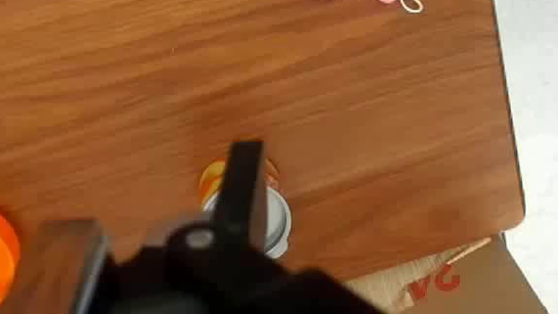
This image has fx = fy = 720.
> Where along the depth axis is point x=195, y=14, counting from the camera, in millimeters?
501 millimeters.
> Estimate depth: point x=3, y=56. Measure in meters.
0.501 meters.
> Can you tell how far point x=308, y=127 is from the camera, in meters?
0.546 meters.
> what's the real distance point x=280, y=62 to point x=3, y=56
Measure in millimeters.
190 millimeters.
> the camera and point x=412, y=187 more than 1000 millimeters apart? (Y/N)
N.
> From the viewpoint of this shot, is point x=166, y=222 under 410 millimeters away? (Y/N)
N.
